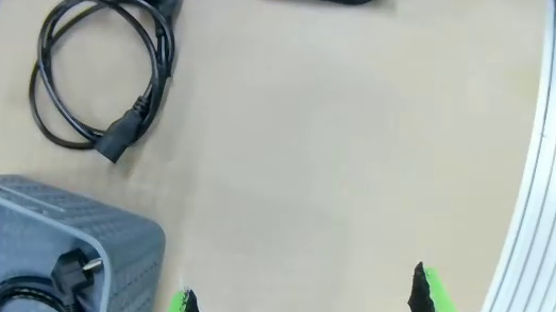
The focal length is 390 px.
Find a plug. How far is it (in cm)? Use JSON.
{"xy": [120, 135], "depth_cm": 30.4}
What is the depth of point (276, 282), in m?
0.334
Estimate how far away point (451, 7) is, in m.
0.289
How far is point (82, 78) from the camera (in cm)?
34.2
